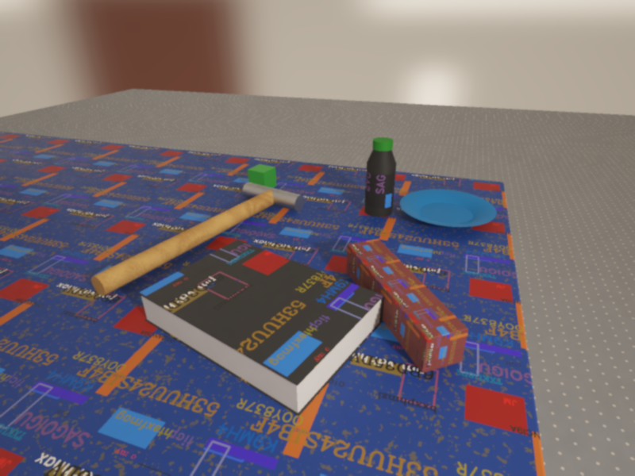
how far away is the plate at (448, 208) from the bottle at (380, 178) 0.131 m
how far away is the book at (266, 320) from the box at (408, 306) 0.131 m
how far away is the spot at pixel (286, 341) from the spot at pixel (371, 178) 0.344 m
